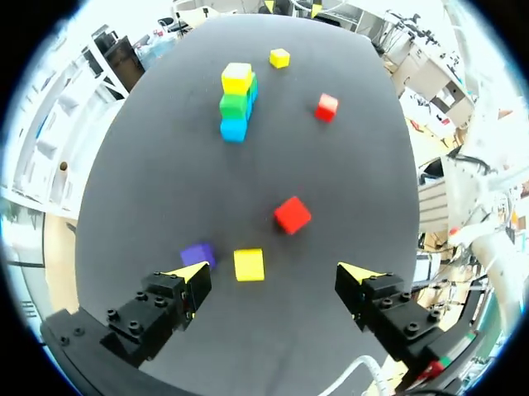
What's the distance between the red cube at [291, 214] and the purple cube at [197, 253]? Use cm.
12 cm
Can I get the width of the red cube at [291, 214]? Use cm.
4 cm
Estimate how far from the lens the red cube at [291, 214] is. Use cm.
20 cm
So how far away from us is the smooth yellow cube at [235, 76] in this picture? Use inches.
7 in
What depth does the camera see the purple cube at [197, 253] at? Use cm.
18 cm
